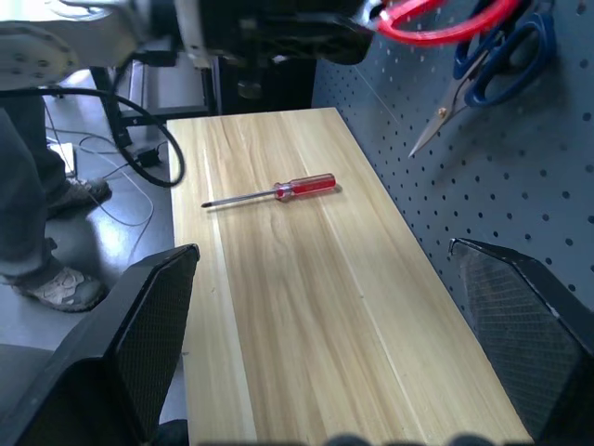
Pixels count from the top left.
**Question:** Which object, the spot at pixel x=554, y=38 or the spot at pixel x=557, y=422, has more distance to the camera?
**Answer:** spot at pixel x=554, y=38

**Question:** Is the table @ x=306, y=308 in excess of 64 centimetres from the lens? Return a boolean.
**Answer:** false

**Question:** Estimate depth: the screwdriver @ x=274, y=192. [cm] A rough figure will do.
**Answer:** 47

